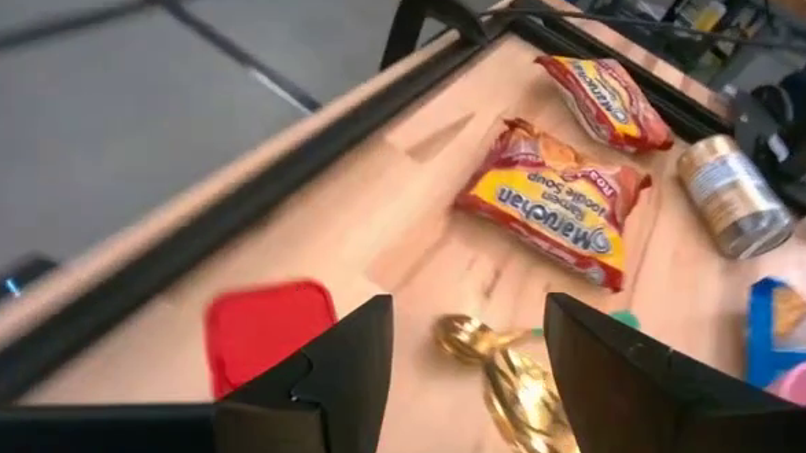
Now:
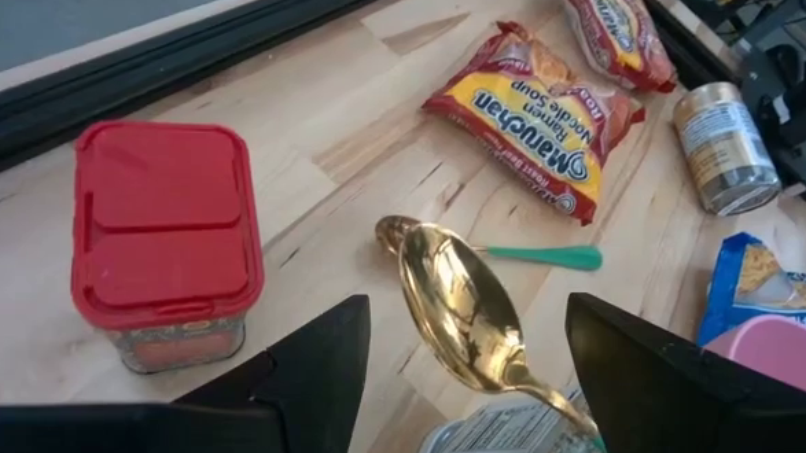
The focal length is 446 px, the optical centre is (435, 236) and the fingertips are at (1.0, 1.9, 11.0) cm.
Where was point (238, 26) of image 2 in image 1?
[284, 170]
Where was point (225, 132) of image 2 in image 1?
[311, 284]
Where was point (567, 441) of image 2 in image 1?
out of view
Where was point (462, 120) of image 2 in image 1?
[488, 214]
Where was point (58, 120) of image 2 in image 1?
[153, 281]
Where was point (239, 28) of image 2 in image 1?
[285, 172]
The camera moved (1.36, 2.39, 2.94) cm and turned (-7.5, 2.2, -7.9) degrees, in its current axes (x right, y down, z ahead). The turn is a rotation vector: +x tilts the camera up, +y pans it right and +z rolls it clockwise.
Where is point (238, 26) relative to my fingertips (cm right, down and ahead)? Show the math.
Match in image 1: (284, 170)
Lens distortion: small
With the camera's turn undone = (284, 170) rotated by (7.5, -2.2, 7.9) degrees = (275, 85)
Disparity in y = 85 - 26 = 59 px
Pixels from centre = 85 - 236 = -151 px
Depth = (focal length × move down - pixels from centre × move ahead) / disparity = (446 × 2.39 - (-151) × 2.94) / 59 = (1065.94 - (-443.94)) / 59 = 1509.88 / 59 = 25.6 cm
Right of the camera ≈ -11.5 cm
Down from the camera ≈ -12.2 cm
From the fingertips = (right, down, depth) - fingertips = (-11.5, -12.2, 25.6) - (1.0, 1.9, 11.0) = (-12.5, -14.1, 14.6) cm
Would closing now pinch that exact spot? no
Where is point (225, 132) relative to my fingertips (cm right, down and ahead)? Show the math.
Match in image 1: (311, 284)
Lens distortion: small
With the camera's turn undone = (311, 284) rotated by (7.5, -2.2, 7.9) degrees = (291, 207)
Disparity in y = 207 - 132 = 75 px
Pixels from centre = 207 - 236 = -29 px
Depth = (focal length × move down - pixels from centre × move ahead) / disparity = (446 × 2.39 - (-29) × 2.94) / 75 = (1065.94 - (-85.26)) / 75 = 1151.2 / 75 = 15.3 cm
Right of the camera = (x - centre x) × depth / focal length = (225 - 435) × 15.3 / 446 = -7.2 cm
Down from the camera = (y - centre y) × depth / focal length = (132 - 236) × 15.3 / 446 = -3.6 cm
From the fingertips = (right, down, depth) - fingertips = (-7.2, -3.6, 15.3) - (1.0, 1.9, 11.0) = (-8.2, -5.5, 4.3) cm
Would closing now pinch that exact spot? no
